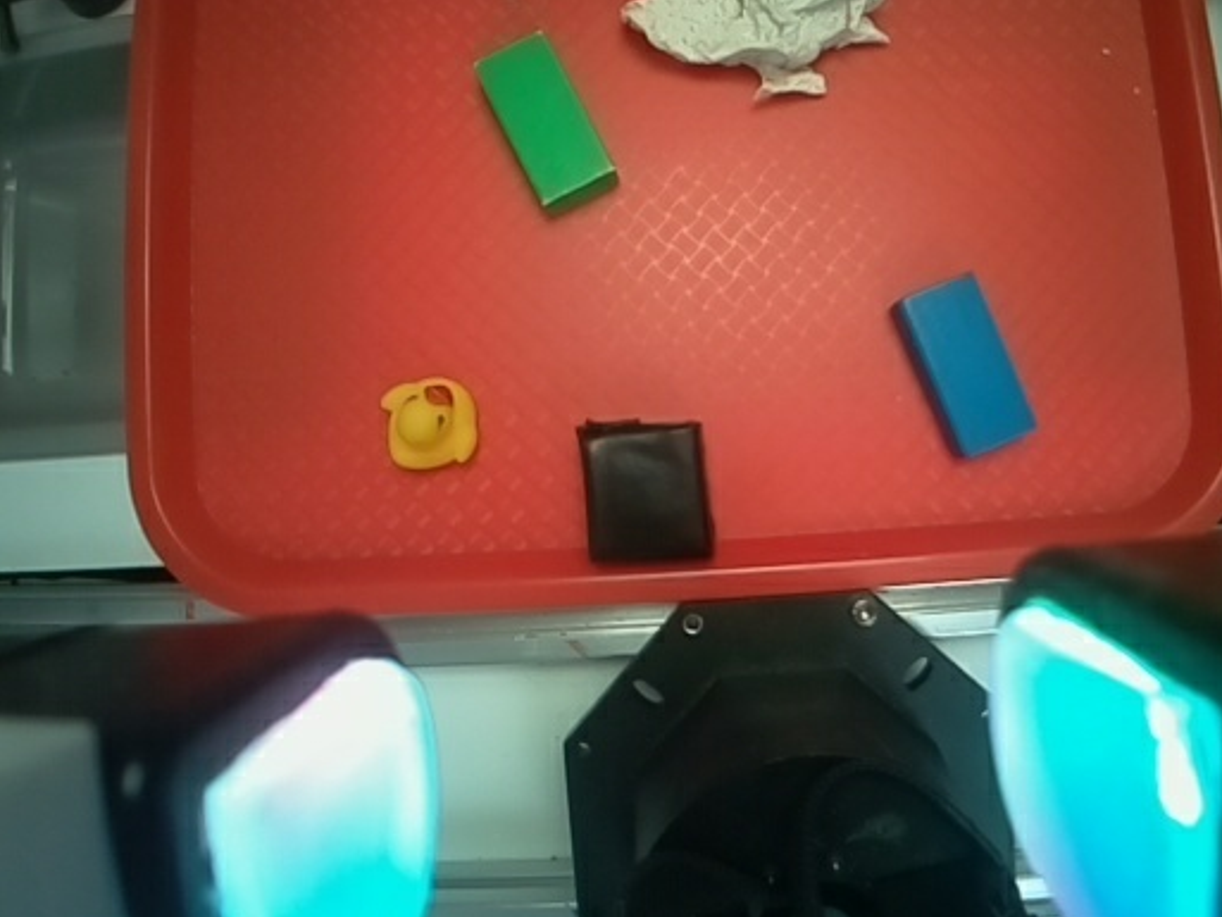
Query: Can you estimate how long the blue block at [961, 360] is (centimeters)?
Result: It's about 6.5 cm long.
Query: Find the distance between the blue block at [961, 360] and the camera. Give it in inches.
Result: 11.5 in, roughly.
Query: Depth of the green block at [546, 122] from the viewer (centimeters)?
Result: 29.4 cm, roughly.
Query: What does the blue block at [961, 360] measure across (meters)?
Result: Maybe 0.036 m.
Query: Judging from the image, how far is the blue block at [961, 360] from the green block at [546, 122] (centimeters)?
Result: Looks like 17.9 cm.
